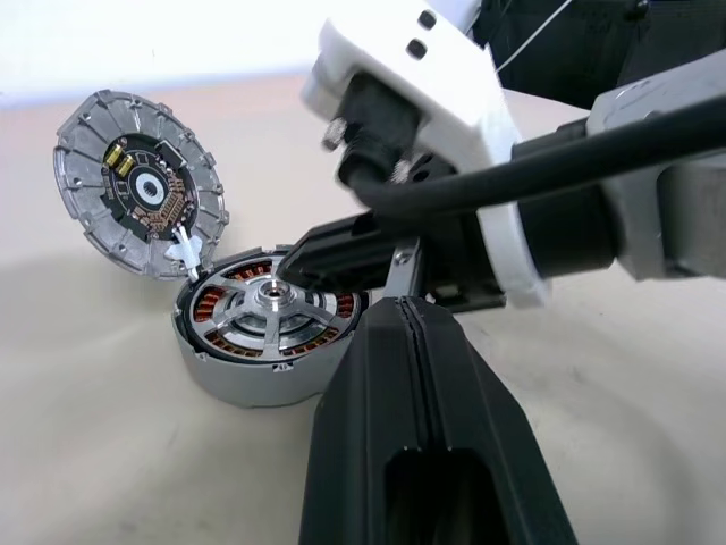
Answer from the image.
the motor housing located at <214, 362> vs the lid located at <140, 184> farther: lid
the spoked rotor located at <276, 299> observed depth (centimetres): 22
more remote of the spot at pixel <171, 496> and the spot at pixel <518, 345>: spot at pixel <518, 345>
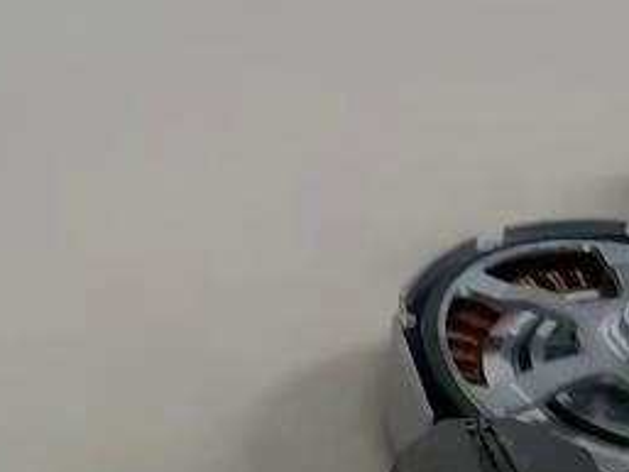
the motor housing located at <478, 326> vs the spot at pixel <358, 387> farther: spot at pixel <358, 387>
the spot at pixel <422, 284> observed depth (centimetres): 19
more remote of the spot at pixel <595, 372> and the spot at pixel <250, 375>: spot at pixel <250, 375>
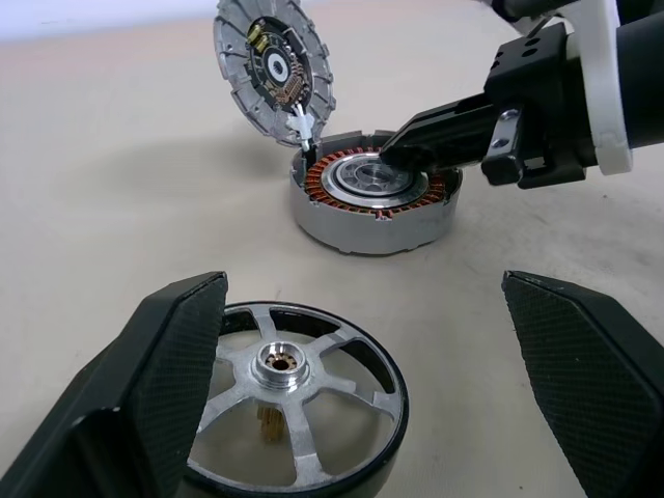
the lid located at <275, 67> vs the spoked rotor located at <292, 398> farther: lid
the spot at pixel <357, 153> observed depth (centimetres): 25
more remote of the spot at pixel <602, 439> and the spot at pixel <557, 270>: spot at pixel <557, 270>
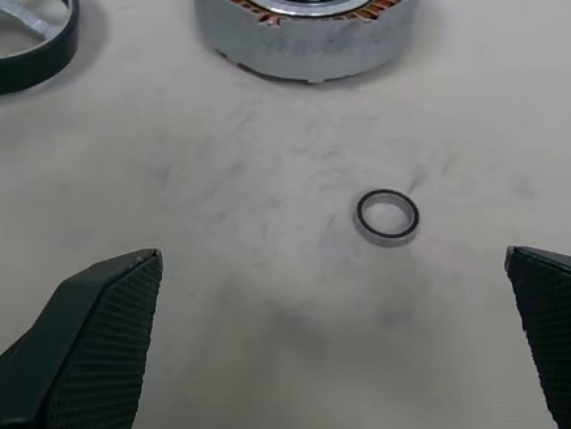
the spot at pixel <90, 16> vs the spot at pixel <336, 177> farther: spot at pixel <90, 16>
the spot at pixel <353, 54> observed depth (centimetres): 19
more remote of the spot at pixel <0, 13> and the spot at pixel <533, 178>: spot at pixel <0, 13>
